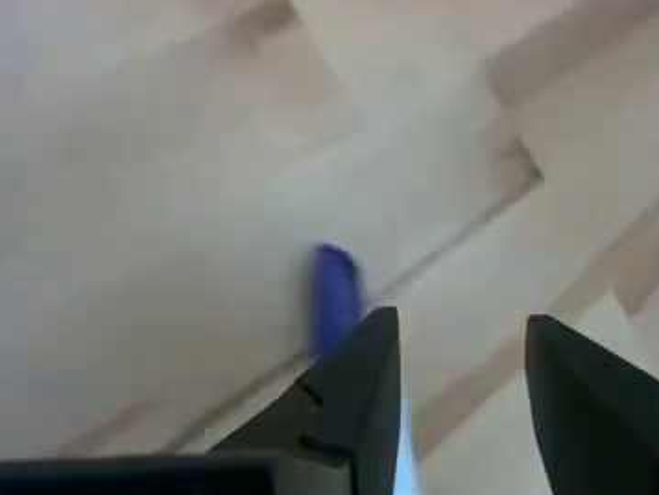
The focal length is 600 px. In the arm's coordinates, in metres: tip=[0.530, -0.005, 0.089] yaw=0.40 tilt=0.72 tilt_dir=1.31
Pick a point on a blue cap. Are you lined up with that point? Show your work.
Blue cap: at (335, 292)
Spot straight below the gripper: (345, 344)
Offset right in the image: about -0.005 m
Offset up in the image: about 0.014 m
Image right, in the arm's axes = (cos(yaw), sin(yaw)) = (cos(0.40), sin(0.40)) = (0.921, 0.389)
Image up, in the arm's axes = (-sin(yaw), cos(yaw)) = (-0.389, 0.921)
Move = offset right * image right + offset up * image up = -0.005 * (0.921, 0.389) + 0.014 * (-0.389, 0.921) = (-0.010, 0.011) m
Target = tip + move = (0.530, -0.005) + (-0.010, 0.011) = (0.520, 0.006) m
Length of the move = sqrt((-0.010)^2 + 0.011^2) = 0.015 m
Lined up (within 0.02 m)? 0.015 < 0.02, so yes
